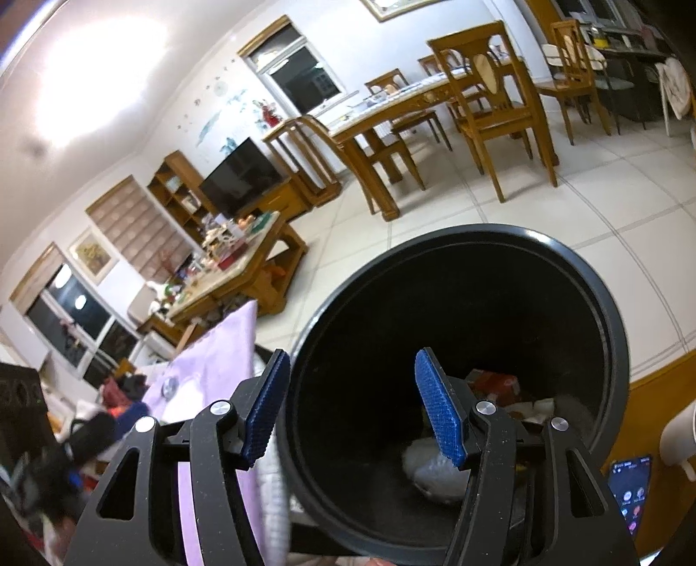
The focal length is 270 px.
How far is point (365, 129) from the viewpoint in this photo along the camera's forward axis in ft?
4.69

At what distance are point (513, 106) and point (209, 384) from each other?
5.861 ft

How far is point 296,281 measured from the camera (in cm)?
206.4

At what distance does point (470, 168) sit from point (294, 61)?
2.48m

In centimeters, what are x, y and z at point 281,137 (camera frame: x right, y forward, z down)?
(-82.0, 281.8, -185.6)

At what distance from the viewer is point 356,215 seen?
229.2 cm

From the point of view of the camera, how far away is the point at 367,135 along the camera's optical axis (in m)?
2.08

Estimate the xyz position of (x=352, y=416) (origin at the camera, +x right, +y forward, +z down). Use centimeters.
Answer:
(0.4, 26.5, 13.2)

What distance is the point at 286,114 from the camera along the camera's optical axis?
9.173ft

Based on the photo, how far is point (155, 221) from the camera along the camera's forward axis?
3.43 m

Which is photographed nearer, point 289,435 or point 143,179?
point 289,435

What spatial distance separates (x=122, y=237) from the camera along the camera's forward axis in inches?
113.98

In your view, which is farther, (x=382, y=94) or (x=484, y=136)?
(x=382, y=94)

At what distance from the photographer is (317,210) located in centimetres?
302.6

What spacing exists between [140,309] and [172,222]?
1637 millimetres

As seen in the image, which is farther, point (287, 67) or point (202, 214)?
point (202, 214)

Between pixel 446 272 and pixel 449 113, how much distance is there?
3.10 metres
